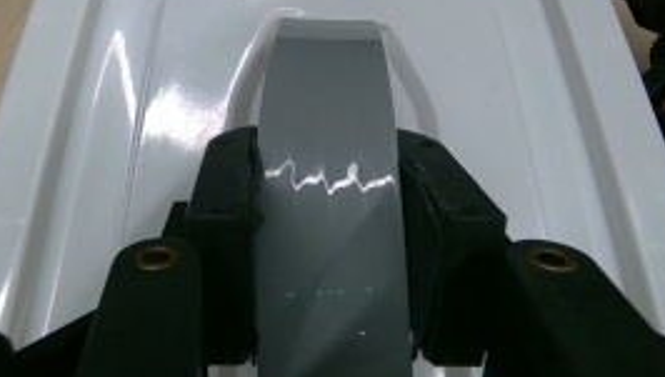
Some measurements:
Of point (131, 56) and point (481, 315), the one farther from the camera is point (131, 56).
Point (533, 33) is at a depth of 16.8 centimetres.
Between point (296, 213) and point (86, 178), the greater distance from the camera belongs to point (86, 178).
